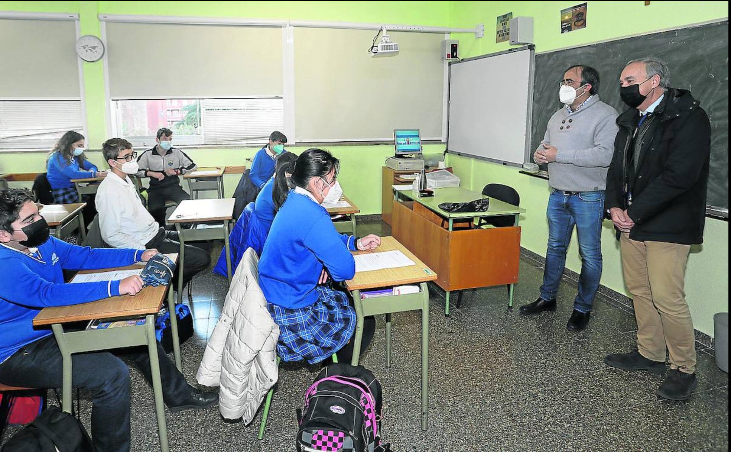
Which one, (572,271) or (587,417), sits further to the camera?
(572,271)

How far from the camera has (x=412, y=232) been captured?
434cm

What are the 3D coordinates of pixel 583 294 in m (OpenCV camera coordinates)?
(1.51, 0.47, 3.47)

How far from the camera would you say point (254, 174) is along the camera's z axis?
5.11 m

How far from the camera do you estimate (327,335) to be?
222 cm

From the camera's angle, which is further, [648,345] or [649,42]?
[649,42]

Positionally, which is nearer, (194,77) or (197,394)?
(197,394)

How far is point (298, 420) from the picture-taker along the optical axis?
2.09 m

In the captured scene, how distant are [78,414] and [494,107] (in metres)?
4.91

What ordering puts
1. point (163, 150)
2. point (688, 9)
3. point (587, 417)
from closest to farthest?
point (587, 417) → point (688, 9) → point (163, 150)

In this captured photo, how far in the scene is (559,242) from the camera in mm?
3633

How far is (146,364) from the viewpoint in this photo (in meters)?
2.42

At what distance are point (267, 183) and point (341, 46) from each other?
338 centimetres

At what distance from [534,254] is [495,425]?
2.96 m

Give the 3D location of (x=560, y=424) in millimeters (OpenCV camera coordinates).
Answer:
(956, 971, 2465)

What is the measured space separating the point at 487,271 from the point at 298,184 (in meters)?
2.01

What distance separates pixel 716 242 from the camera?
319 cm

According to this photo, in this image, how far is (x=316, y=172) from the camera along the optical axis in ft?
7.27

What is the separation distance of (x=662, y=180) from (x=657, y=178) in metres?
0.03

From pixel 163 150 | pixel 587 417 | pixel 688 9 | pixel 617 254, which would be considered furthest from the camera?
pixel 163 150

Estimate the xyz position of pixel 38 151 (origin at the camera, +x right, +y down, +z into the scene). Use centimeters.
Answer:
(-397, -91, 611)

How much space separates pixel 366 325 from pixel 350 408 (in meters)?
0.61

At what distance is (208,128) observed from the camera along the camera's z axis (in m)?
6.48
